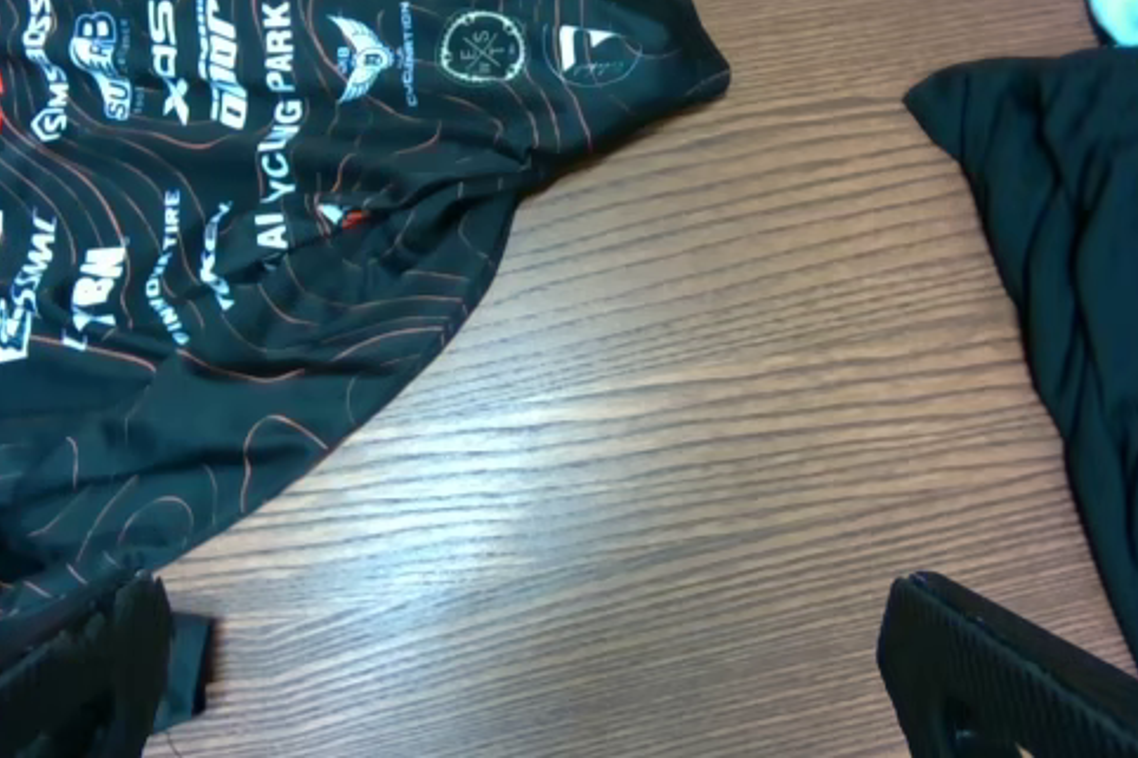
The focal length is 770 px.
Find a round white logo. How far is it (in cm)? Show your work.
Position in the image: (480, 53)
Edges: (440, 48), (525, 48)
Size in pixels = 525 − 440 = 85 px
True size ≈ 4.0 cm
Depth = focal length × true size ÷ size in pixels = 770 × 4.0 ÷ 85 = 36.2 cm
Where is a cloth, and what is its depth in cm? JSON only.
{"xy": [1115, 147], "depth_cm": 32.6}
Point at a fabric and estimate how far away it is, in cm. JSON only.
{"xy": [161, 159], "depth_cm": 35.1}
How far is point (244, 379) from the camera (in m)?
0.331
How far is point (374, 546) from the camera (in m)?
0.318
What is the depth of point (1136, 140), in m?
0.325
